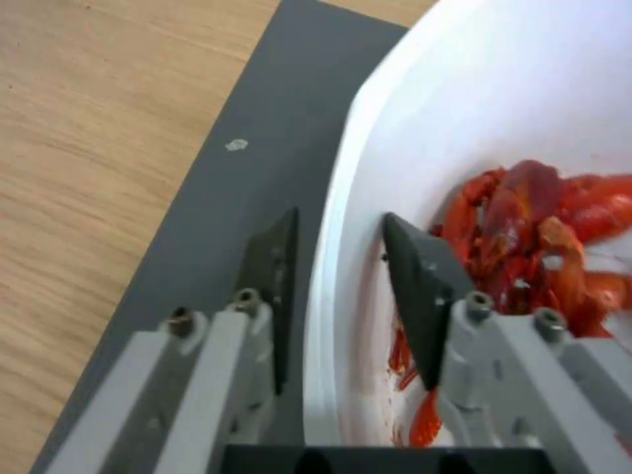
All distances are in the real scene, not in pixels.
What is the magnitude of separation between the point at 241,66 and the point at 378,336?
0.647 ft

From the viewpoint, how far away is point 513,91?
6.29 inches

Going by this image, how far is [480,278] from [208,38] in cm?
25.1

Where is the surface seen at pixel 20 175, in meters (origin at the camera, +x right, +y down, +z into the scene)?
(-0.186, -0.028, 0.199)

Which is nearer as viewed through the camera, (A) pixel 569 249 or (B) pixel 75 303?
(A) pixel 569 249

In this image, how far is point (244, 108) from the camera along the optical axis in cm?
23.5

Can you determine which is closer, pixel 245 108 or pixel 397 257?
pixel 397 257

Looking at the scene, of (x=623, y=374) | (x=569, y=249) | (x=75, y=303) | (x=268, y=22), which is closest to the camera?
(x=623, y=374)

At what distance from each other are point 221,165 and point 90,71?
5.16 inches

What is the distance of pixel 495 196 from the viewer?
0.160 meters

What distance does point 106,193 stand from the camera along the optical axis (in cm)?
19.7

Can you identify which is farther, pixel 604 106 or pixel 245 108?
pixel 245 108

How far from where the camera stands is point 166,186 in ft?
0.662

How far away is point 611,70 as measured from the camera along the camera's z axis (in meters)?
0.153

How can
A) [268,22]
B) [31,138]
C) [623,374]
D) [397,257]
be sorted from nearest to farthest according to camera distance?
[623,374] < [397,257] < [31,138] < [268,22]

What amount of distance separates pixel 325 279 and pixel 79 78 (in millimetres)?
247

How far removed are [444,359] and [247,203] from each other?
0.141 meters

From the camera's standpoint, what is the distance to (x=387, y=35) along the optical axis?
0.282 metres

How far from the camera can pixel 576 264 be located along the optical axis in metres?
0.138

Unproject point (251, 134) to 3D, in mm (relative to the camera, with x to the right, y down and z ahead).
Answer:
(-45, -53, 224)

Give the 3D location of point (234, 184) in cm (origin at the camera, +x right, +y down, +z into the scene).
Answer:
(-5.2, -2.5, 20.5)

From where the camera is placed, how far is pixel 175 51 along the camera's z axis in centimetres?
26.0

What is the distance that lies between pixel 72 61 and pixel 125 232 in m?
0.143
